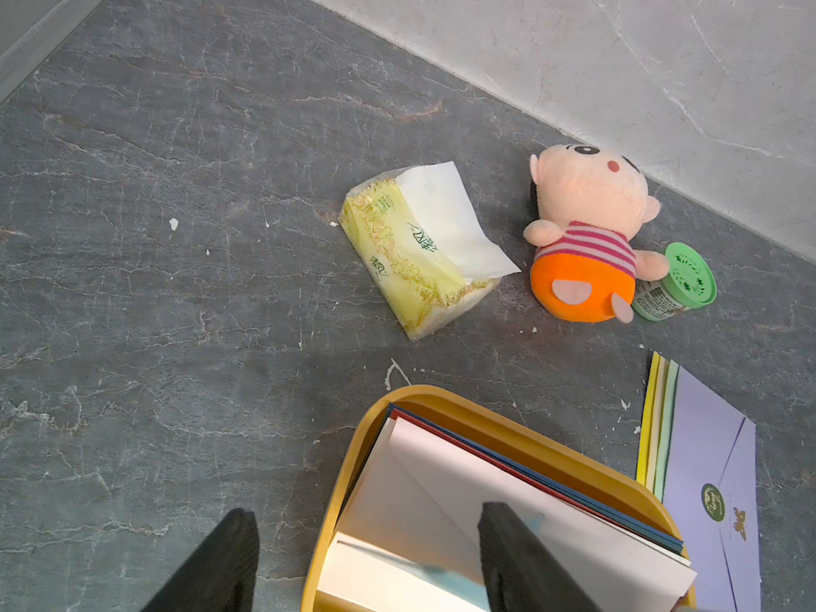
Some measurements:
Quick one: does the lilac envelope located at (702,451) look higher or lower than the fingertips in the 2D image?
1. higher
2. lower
1

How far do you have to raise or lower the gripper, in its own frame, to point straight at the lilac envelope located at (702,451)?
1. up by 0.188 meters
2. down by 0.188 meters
2

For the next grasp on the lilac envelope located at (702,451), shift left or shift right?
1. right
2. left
1

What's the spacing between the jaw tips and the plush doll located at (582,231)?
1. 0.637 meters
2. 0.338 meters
2

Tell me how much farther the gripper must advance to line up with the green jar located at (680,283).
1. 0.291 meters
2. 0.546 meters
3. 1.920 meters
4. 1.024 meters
1

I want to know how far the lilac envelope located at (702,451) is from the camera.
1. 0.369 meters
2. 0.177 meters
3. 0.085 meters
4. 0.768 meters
1

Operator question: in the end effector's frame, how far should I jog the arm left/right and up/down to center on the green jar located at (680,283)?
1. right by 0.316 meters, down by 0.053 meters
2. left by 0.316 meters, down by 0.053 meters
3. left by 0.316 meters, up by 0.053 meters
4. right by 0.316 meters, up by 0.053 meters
1

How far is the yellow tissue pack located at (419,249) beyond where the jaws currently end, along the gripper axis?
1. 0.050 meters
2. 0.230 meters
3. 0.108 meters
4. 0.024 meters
2

